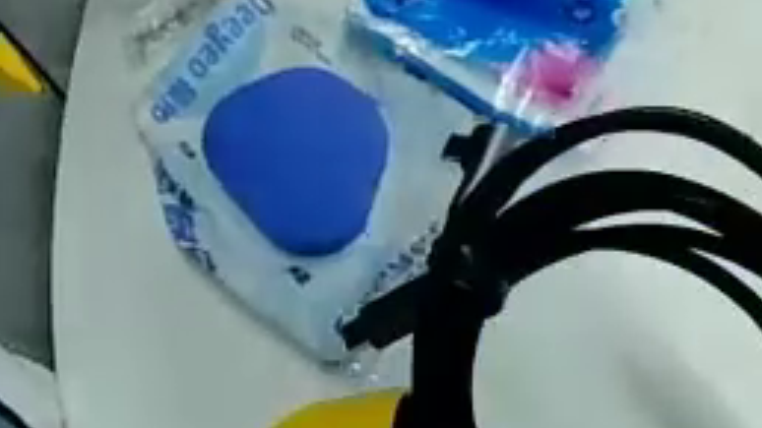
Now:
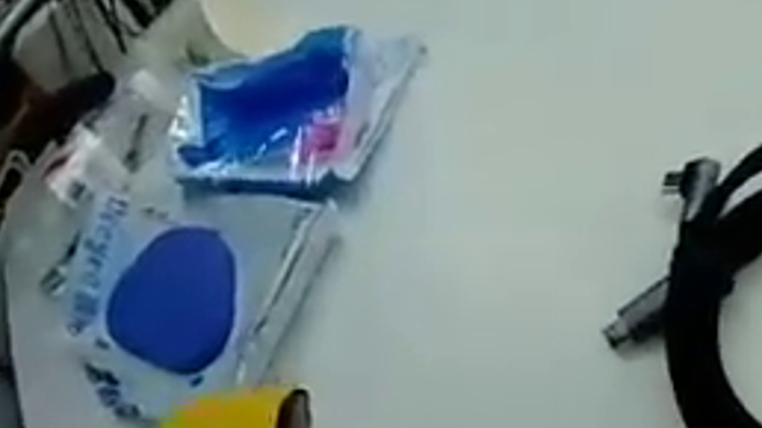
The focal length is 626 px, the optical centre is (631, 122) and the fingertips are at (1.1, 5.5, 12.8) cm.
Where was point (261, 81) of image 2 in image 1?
out of view
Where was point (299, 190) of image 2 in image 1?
[502, 120]
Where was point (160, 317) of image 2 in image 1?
[275, 169]
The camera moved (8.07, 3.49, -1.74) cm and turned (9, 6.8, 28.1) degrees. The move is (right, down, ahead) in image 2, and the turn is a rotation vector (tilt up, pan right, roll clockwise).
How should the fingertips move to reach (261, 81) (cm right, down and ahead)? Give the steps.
Same point in image 1: out of view, so can't triangulate
Depth by eye ≈ 26.8 cm
Right of the camera ≈ -18.2 cm
Down from the camera ≈ -2.0 cm
Offset = (right, down, depth) - fingertips = (-18.2, -2.0, 26.8) - (1.1, 5.5, 12.8) = (-19.3, -7.5, 14.0) cm
Between the fingers? no
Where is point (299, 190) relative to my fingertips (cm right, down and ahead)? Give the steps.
Same point in image 1: (502, 120)
Lens distortion: too large to triangulate
Depth by eye ≈ 24.2 cm
Right of the camera ≈ -14.3 cm
Down from the camera ≈ 3.0 cm
Offset = (right, down, depth) - fingertips = (-14.3, 3.0, 24.2) - (1.1, 5.5, 12.8) = (-15.4, -2.5, 11.4) cm
Between the fingers? no
